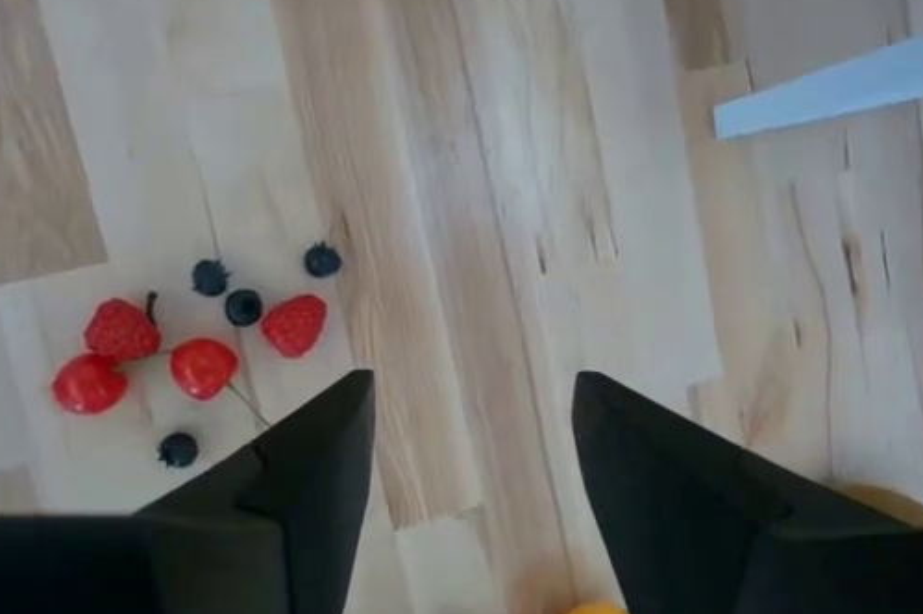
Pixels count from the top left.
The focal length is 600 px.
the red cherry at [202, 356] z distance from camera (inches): 9.2
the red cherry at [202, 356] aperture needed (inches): 0.9
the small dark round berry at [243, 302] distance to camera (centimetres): 24.5
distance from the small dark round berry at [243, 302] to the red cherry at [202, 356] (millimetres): 27
